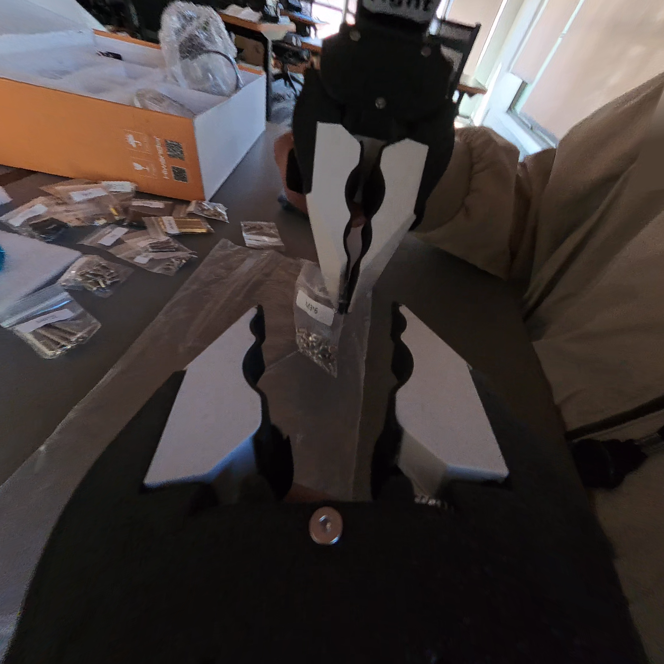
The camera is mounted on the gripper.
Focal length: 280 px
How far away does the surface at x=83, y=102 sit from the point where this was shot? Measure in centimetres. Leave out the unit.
26.7
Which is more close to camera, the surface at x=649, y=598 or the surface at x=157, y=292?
surface at x=649, y=598
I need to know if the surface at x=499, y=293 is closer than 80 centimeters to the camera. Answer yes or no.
Yes.
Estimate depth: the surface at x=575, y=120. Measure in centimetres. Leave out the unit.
251.2
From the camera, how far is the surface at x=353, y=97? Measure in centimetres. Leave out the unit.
14.9
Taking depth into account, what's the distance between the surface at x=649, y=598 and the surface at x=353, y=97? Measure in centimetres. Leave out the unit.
31.7
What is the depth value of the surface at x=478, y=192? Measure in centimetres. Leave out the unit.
29.2
